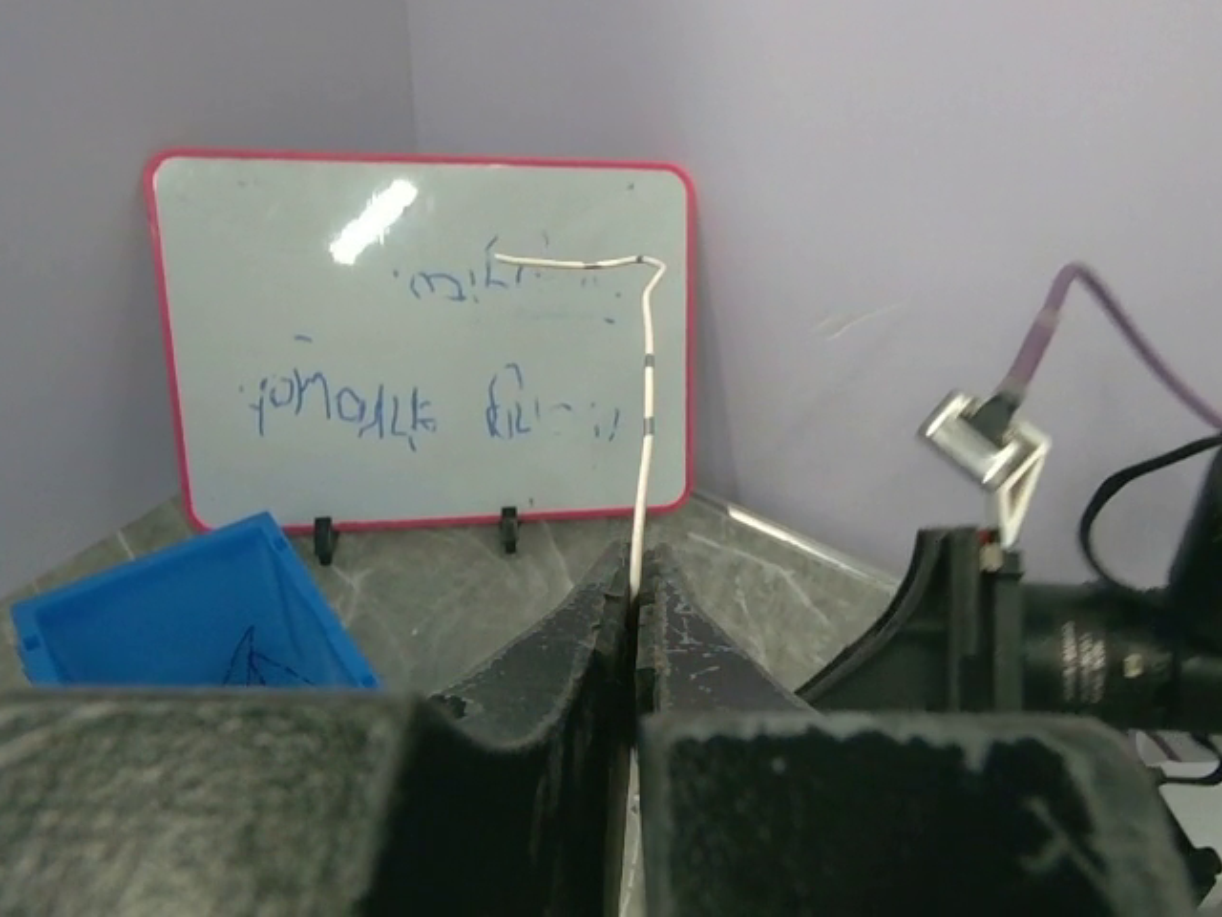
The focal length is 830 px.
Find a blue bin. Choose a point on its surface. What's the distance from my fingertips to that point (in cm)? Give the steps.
Where the fingertips would meet: at (641, 560), depth ≈ 14.9 cm
Blue bin: at (209, 616), depth ≈ 56.6 cm
Forward = object depth - fingertip depth = 56.6 - 14.9 = 41.7 cm
Right of the fingertips ≈ -31.7 cm
Down from the fingertips ≈ 8.8 cm
Total distance = √(forward² + right² + down²) = √(41.7² + (-31.7)² + 8.8²) = 53.1 cm
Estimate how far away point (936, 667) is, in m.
0.305
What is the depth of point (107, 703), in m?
0.036
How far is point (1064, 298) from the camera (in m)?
0.593
